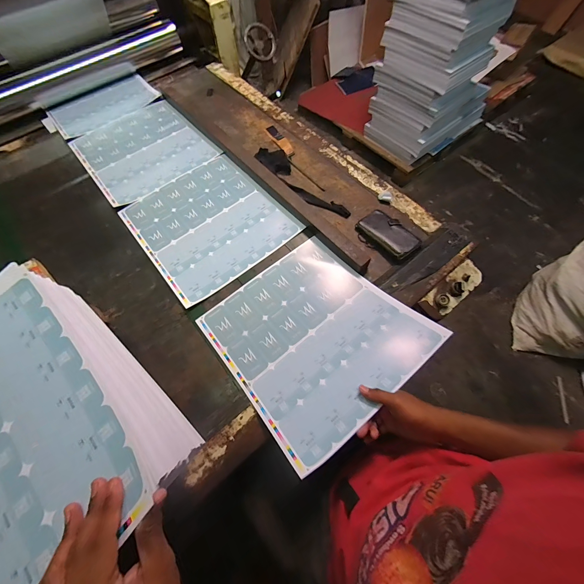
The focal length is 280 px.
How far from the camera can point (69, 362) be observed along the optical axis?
0.331m

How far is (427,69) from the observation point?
138.6 cm

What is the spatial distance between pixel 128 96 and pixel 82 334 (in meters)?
1.078

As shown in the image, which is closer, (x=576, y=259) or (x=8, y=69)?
(x=8, y=69)

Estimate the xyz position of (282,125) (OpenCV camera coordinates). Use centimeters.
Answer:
(-3.2, -55.5, 92.1)

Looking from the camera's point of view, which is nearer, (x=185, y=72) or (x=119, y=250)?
(x=119, y=250)

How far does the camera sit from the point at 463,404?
1230mm

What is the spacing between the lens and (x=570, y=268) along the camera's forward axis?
1.150m

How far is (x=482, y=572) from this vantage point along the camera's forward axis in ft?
0.750

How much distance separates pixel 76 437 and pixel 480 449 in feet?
1.730

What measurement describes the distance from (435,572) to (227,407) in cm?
38.2

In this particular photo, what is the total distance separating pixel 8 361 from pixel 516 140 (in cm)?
268.7

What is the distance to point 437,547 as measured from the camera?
282 millimetres

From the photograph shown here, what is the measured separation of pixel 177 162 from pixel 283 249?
47.0cm

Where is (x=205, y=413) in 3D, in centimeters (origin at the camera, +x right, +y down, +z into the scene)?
(-16.9, 23.6, 54.0)

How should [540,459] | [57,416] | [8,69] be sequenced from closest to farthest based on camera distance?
[540,459]
[57,416]
[8,69]

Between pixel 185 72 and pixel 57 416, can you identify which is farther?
pixel 185 72

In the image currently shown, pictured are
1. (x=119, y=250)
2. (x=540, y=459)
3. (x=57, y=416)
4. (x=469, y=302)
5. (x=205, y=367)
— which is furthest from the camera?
(x=469, y=302)

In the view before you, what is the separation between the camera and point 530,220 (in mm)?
1623

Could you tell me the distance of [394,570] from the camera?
296 millimetres

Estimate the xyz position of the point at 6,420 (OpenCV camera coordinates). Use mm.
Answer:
(-318, 143, 310)

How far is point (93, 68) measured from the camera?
1054mm

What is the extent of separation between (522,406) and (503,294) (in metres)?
0.548
